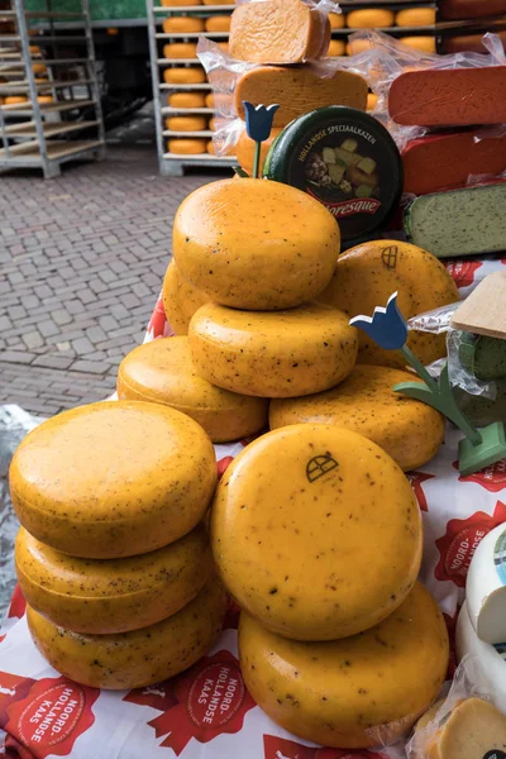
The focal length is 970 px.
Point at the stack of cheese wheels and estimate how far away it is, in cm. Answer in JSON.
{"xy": [117, 543], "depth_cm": 111.2}
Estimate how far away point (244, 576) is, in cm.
111.3
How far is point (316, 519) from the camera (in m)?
1.13
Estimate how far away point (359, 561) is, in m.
1.11
